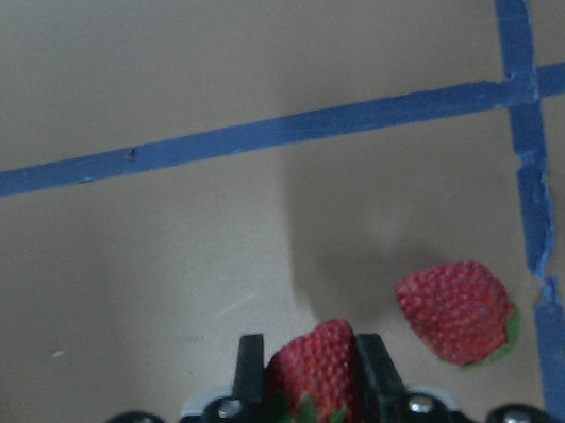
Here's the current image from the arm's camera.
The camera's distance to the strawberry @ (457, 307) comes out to 0.144 metres.
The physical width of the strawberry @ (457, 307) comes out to 0.029 metres.
